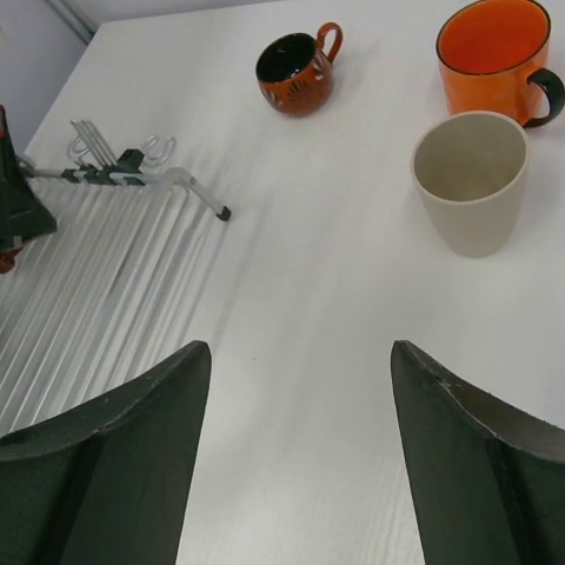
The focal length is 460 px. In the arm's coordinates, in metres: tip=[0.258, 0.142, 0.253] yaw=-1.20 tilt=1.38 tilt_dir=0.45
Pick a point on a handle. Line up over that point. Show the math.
Handle: at (544, 79)
Where the gripper would land: (417, 452)
Gap right in the picture ≈ 0.139 m
Gap up in the picture ≈ 0.252 m
Picture right, in the arm's axes = (cos(yaw), sin(yaw)) = (cos(-1.20), sin(-1.20)) = (0.362, -0.932)
Picture up, in the arm's axes = (-sin(yaw), cos(yaw)) = (0.932, 0.362)
Move = gap right · picture right + gap up · picture up = 0.139 · (0.362, -0.932) + 0.252 · (0.932, 0.362) = (0.285, -0.038) m
Goal = tip + move = (0.258, 0.142) + (0.285, -0.038) = (0.543, 0.104) m
Distance to move = √(0.285² + (-0.038)²) = 0.288 m
Lined up before the move (within 0.02 m)? 0.288 ≥ 0.02, so no
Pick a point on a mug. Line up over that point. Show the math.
Mug: at (492, 46)
Where the gripper would land: (417, 452)
Gap right in the picture ≈ 0.115 m
Gap up in the picture ≈ 0.332 m
Picture right, in the arm's axes = (cos(yaw), sin(yaw)) = (cos(-1.20), sin(-1.20)) = (0.362, -0.932)
Picture up, in the arm's axes = (-sin(yaw), cos(yaw)) = (0.932, 0.362)
Move = gap right · picture right + gap up · picture up = 0.115 · (0.362, -0.932) + 0.332 · (0.932, 0.362) = (0.351, 0.013) m
Goal = tip + move = (0.258, 0.142) + (0.351, 0.013) = (0.609, 0.155) m
Distance to move = √(0.351² + 0.013²) = 0.351 m
Lined up before the move (within 0.02 m)? 0.351 ≥ 0.02, so no
